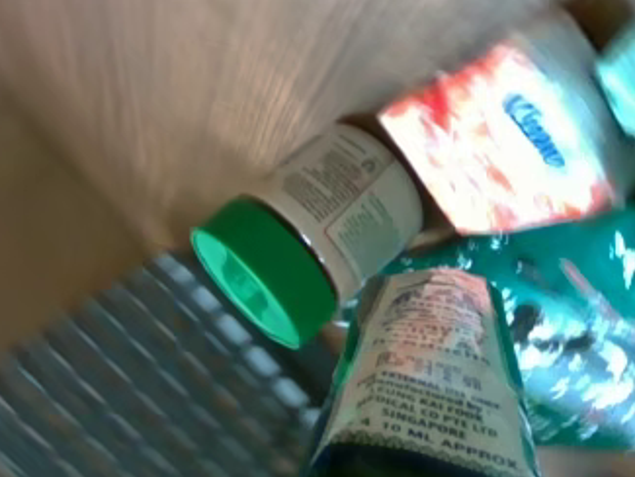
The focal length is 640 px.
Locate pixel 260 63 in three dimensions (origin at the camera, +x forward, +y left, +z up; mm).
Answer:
(324, 26, 86)

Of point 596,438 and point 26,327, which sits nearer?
point 596,438

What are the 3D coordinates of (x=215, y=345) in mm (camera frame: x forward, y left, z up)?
(527, 79, -86)

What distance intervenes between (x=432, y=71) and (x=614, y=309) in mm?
105

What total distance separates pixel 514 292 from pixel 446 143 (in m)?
0.083

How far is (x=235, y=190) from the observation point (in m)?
0.473

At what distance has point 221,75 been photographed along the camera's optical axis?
36.6 cm

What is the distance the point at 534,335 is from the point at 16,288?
795 mm

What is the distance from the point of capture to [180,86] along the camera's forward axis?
1.400 ft

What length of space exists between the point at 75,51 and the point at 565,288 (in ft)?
1.549

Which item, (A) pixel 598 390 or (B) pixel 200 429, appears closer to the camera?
(A) pixel 598 390

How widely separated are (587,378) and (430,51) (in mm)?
139

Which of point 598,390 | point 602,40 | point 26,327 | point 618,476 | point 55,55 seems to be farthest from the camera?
point 26,327

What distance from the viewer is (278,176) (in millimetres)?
269

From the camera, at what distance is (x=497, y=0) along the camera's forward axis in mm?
185

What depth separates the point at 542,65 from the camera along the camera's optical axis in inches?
6.17

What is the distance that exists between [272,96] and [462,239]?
0.429ft

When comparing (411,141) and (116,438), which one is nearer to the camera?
(411,141)

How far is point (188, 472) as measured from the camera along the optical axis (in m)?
0.494

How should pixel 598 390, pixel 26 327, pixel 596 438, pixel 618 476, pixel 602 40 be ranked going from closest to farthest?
1. pixel 602 40
2. pixel 598 390
3. pixel 596 438
4. pixel 618 476
5. pixel 26 327

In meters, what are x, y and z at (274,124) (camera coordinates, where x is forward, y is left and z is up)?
(0.356, 0.021, 0.062)

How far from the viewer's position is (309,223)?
0.254 metres

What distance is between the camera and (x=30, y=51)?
2.178ft
